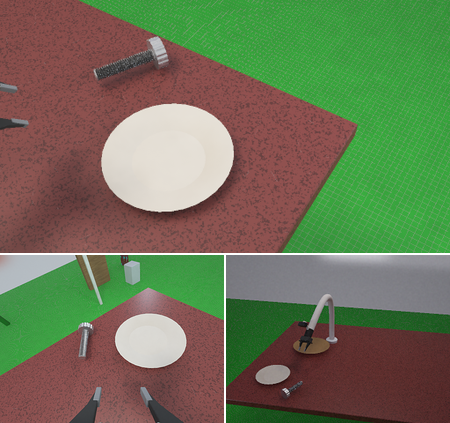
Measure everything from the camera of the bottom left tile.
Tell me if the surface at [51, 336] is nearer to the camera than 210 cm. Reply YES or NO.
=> YES.
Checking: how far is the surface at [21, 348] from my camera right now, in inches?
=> 61.1 in.
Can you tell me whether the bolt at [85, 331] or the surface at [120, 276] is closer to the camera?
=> The bolt at [85, 331].
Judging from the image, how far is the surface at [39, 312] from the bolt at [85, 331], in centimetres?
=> 225.9 cm.
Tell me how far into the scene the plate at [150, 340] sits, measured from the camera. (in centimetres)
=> 28.5 cm.
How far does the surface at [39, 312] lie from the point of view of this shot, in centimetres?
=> 206.8 cm.
